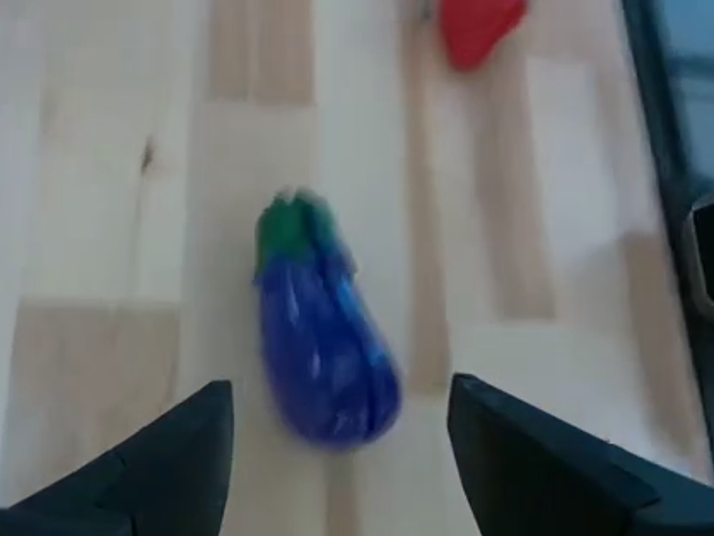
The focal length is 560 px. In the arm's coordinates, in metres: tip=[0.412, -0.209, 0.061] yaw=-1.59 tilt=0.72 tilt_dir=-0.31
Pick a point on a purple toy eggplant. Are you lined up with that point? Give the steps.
Purple toy eggplant: pixel (321, 345)
Going straight down, the gripper lands at: (295, 423)
Error right in the picture ≈ 0.005 m
Error up in the picture ≈ 0.019 m
Picture right, in the arm's axes = (cos(yaw), sin(yaw)) = (cos(-1.59), sin(-1.59)) = (-0.019, -1.000)
Picture up, in the arm's axes = (-sin(yaw), cos(yaw)) = (1.000, -0.019)
Move = error right × picture right + error up × picture up = 0.005 × (-0.019, -1.000) + 0.019 × (1.000, -0.019) = (0.019, -0.005) m
Goal = tip + move = (0.412, -0.209) + (0.019, -0.005) = (0.431, -0.214) m
Length of the move = √(0.019² + (-0.005)²) = 0.01965 m
Lined up (within 0.02 m)? 0.01965 < 0.02, so yes
